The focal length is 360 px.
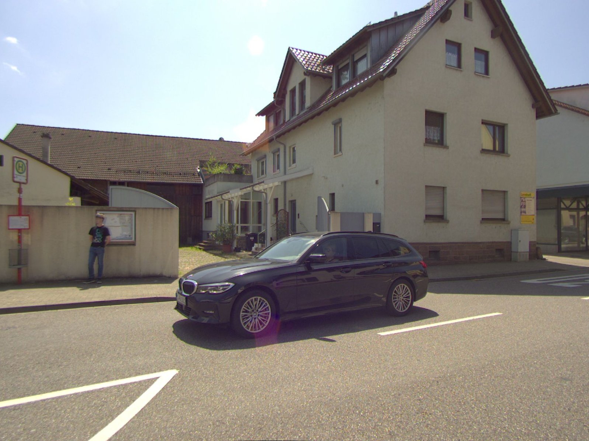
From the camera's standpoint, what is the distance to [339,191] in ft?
53.0

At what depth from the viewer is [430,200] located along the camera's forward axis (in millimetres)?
15111

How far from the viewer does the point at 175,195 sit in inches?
1113

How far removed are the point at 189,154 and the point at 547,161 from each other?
85.7 ft

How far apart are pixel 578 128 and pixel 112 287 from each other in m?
23.8

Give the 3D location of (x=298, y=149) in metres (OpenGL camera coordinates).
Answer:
(0.21, 3.70, -19.52)

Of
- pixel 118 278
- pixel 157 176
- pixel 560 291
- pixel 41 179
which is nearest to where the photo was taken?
pixel 560 291

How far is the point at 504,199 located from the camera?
16.9 m

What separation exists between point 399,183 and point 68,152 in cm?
2593

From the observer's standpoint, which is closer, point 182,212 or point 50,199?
point 50,199

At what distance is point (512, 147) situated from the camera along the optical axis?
56.5 feet

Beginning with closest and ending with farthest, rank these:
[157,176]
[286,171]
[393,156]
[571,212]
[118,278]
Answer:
[118,278], [393,156], [286,171], [571,212], [157,176]

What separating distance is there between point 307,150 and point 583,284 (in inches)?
480

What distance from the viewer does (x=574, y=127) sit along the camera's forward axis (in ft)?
67.7

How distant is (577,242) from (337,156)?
662 inches

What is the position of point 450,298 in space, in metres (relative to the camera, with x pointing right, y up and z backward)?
(3.28, -1.60, -7.88)

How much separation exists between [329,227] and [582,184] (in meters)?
16.0

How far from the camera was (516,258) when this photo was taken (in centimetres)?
1662

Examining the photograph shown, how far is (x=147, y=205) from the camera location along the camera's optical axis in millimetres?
10983

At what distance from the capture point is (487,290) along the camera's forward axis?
9.20 metres

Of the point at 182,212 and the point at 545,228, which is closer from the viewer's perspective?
the point at 545,228

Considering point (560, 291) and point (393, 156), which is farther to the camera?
point (393, 156)

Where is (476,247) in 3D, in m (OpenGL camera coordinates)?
(7.78, -1.13, -16.06)
